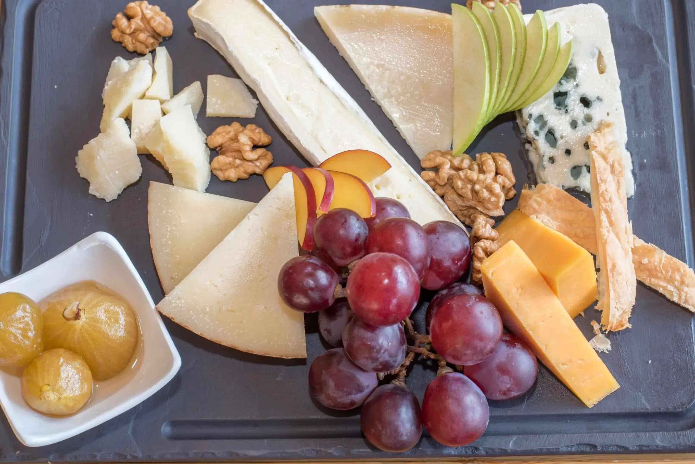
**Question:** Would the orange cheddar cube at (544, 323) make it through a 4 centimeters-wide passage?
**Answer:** Yes

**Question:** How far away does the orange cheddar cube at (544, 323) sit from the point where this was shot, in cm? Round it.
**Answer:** Approx. 35 centimeters

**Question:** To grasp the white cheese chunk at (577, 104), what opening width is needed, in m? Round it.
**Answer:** Approx. 0.05 meters

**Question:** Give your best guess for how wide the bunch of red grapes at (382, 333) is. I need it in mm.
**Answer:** Approx. 103 millimeters

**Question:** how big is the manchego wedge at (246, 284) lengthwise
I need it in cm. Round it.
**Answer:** Approx. 8 centimeters

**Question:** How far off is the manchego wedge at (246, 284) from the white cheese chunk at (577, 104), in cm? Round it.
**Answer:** Approx. 17 centimeters

